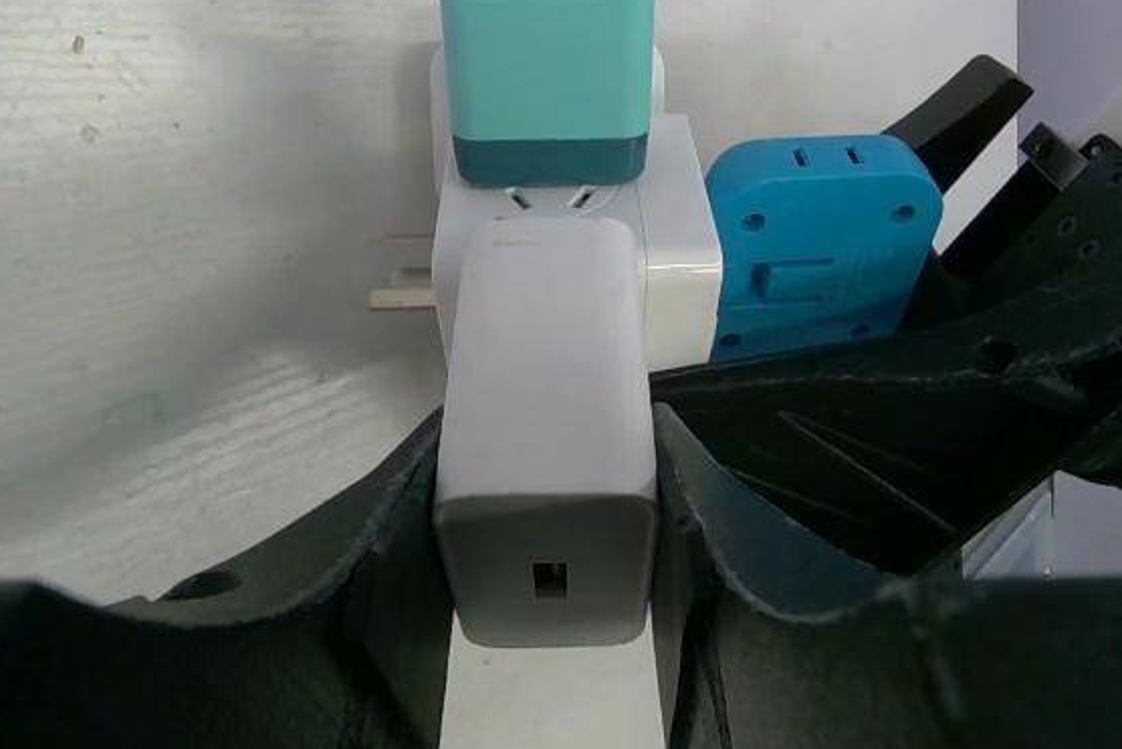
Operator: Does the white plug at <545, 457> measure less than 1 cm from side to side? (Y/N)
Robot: N
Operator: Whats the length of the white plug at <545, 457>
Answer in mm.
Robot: 72
